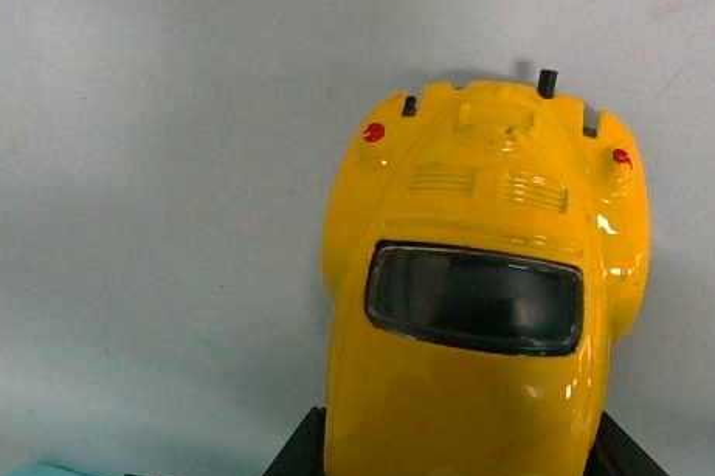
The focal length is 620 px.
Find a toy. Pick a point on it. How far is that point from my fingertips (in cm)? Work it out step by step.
Where the fingertips would meet: pixel (438, 412), depth ≈ 10.2 cm
Toy: pixel (486, 234), depth ≈ 7.4 cm
Ahead = object depth − fingertip depth = 7.4 − 10.2 = -2.8 cm
Right of the fingertips ≈ 0.3 cm
Down from the fingertips ≈ -2.7 cm
Distance = √(ahead² + right² + down²) = √((-2.8)² + 0.3² + (-2.7)²) = 3.9 cm
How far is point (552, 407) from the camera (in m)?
0.073
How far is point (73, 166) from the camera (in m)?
0.139
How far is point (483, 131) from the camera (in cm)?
8.0
